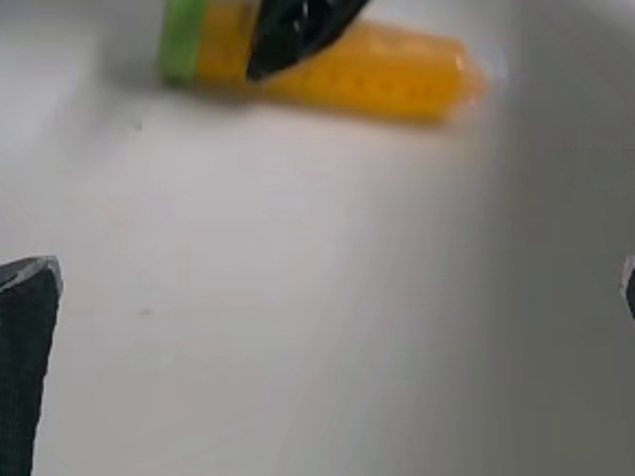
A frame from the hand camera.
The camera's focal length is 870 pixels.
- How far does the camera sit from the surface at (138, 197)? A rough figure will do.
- approximately 24 cm
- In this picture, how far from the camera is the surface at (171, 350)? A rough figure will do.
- approximately 21 cm
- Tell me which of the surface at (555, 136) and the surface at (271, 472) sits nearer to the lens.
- the surface at (271, 472)
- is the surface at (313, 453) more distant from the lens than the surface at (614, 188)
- no
